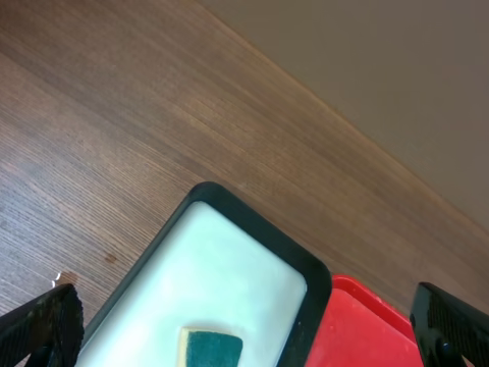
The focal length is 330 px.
hand move to the sponge - left: 33 millimeters / down: 186 millimeters / forward: 127 millimeters
